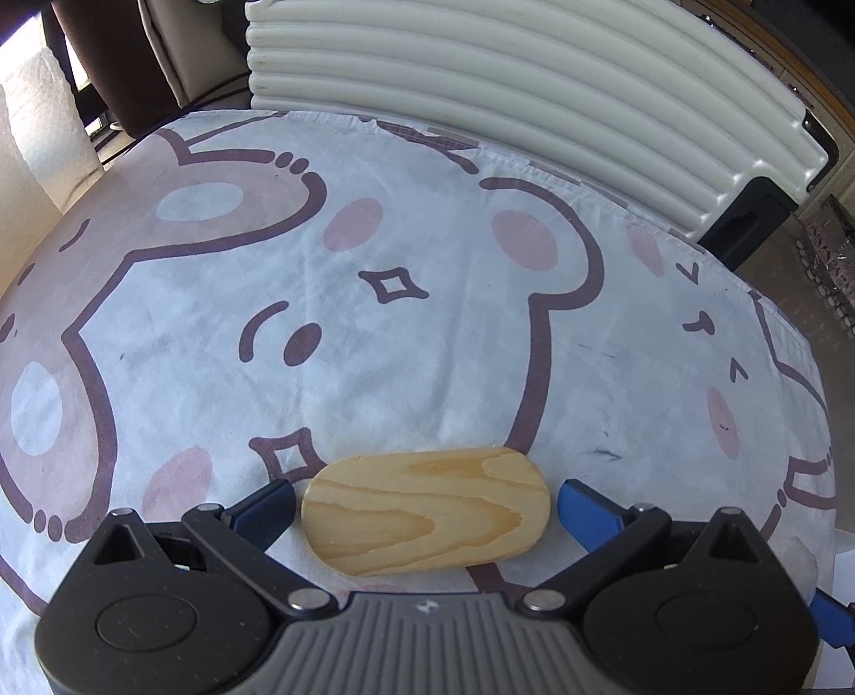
**Question:** Tell me if the oval wooden block would slide into a 3 cm opening without touching the sides. (yes/no)
**Answer:** No.

**Question:** I'd like to know the distance between the oval wooden block located at column 428, row 510 and the bear-print cloth located at column 271, row 295.
**Answer:** 13.2 cm.

**Question:** I need to know which is nearer the camera, the oval wooden block or the bear-print cloth.
**Answer:** The oval wooden block.

